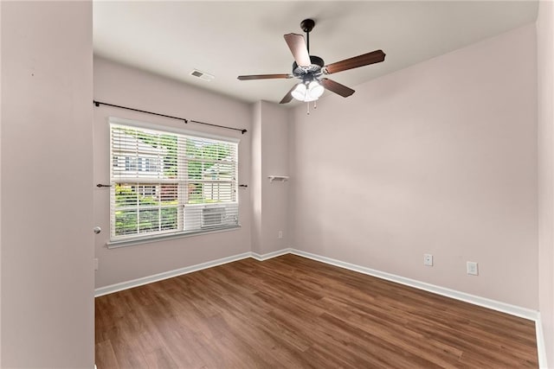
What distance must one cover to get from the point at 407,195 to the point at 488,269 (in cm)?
104

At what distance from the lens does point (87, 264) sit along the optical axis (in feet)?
4.00

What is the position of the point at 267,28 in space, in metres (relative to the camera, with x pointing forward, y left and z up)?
(2.20, 0.08, 1.45)

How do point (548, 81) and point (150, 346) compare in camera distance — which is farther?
point (150, 346)

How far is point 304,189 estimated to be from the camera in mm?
4148

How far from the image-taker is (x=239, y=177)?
160 inches

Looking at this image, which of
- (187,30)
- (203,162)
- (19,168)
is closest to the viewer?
(19,168)

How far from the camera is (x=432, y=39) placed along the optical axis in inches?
93.4

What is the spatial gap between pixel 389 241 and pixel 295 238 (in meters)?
1.68

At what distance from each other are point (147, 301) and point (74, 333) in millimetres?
1504

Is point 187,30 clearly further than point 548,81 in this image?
Yes

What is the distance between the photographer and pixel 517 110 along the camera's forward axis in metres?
2.22

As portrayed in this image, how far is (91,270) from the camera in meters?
1.25

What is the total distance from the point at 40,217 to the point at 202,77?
2669 mm

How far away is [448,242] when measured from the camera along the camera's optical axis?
2629 mm

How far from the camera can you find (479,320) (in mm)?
2150

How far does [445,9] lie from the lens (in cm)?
196

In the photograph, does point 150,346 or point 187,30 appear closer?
point 150,346

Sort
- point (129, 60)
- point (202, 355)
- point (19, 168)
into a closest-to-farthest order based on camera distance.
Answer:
point (19, 168)
point (202, 355)
point (129, 60)

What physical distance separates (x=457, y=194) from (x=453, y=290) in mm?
1063

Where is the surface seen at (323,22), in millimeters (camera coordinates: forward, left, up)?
(2135, -418, 1462)

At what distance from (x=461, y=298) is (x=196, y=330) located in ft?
8.89

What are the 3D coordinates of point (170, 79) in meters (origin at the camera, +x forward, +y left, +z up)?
(3.24, 1.45, 1.43)
